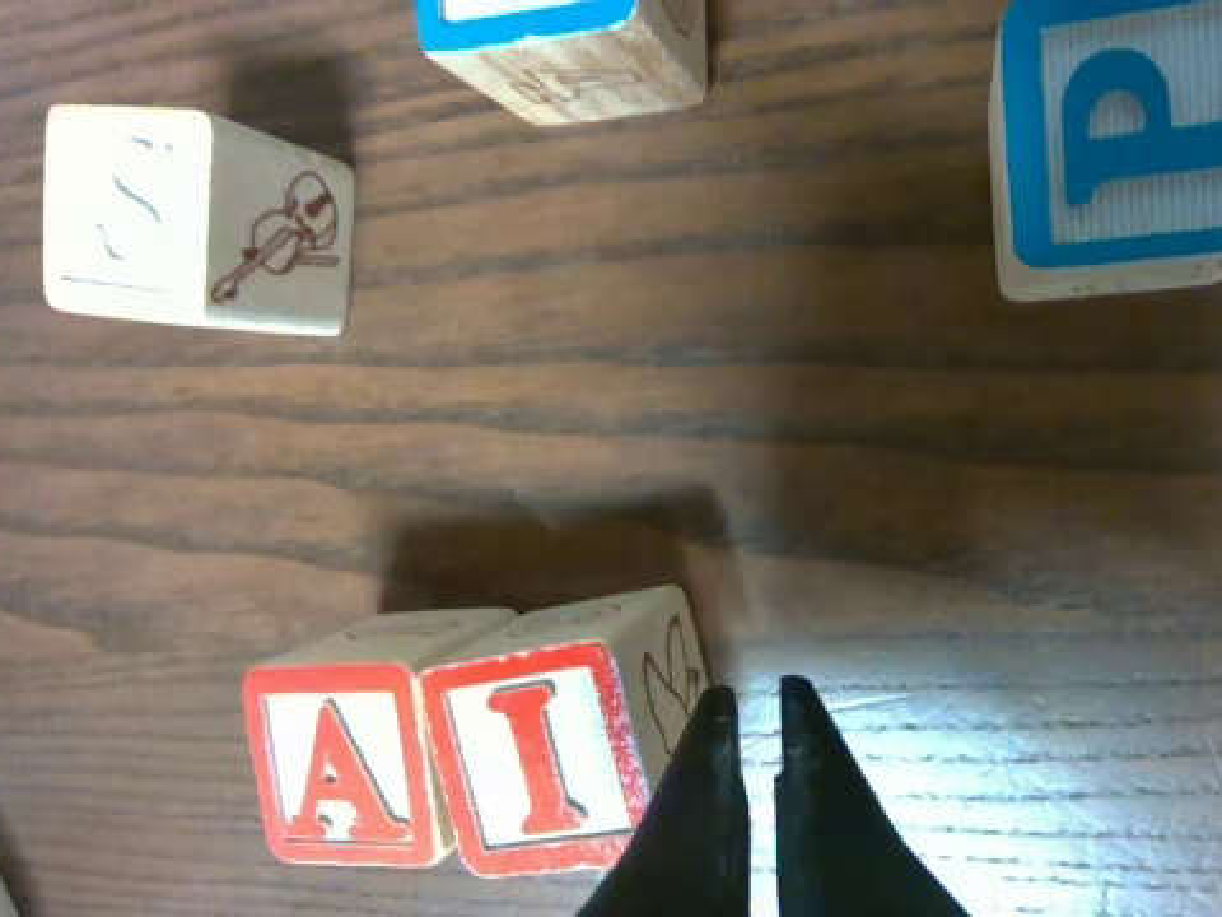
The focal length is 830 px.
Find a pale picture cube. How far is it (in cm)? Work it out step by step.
Position in the image: (197, 212)
Edges: (189, 324), (205, 113)
Size in the image = √((205 - 189)² + (324 - 113)²) = 212 px
Real size ≈ 2.9 cm
Depth = focal length · real size / size in the image = 830 · 2.9 / 212 = 11.4 cm
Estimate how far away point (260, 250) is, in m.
0.12
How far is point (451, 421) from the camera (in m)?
0.14
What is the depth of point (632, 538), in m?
0.13
